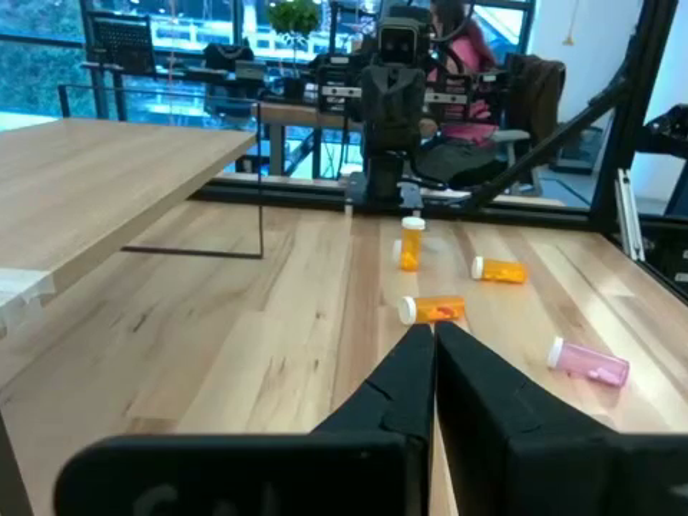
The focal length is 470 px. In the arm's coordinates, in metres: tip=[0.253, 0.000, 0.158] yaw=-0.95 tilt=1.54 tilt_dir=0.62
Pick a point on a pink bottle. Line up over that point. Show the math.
Pink bottle: pixel (574, 359)
Where the gripper would land: below the picture
Error right in the picture ≈ 0.164 m
Error up in the picture ≈ 0.249 m
Picture right, in the arm's axes = (cos(yaw), sin(yaw)) = (cos(-0.95), sin(-0.95)) = (0.582, -0.813)
Picture up, in the arm's axes = (-sin(yaw), cos(yaw)) = (0.813, 0.582)
Move = error right × picture right + error up × picture up = 0.164 × (0.582, -0.813) + 0.249 × (0.813, 0.582) = (0.298, 0.012) m
New position = tip + move = (0.253, 0.000) + (0.298, 0.012) = (0.551, 0.012) m
Distance to move = √(0.298² + 0.012²) = 0.298 m
Lined up before the move (within 0.02 m)? 0.298 ≥ 0.02, so no
